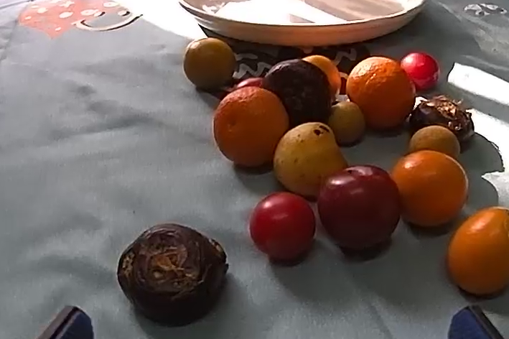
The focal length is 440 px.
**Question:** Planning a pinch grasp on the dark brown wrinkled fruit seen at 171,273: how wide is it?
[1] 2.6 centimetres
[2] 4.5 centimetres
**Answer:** 2

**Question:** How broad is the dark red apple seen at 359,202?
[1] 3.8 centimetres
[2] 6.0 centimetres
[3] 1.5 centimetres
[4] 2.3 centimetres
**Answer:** 1

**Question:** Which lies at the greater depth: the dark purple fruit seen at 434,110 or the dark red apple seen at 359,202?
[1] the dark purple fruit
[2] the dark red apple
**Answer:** 1

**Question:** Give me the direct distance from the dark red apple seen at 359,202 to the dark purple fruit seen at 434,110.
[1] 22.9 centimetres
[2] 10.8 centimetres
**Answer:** 2

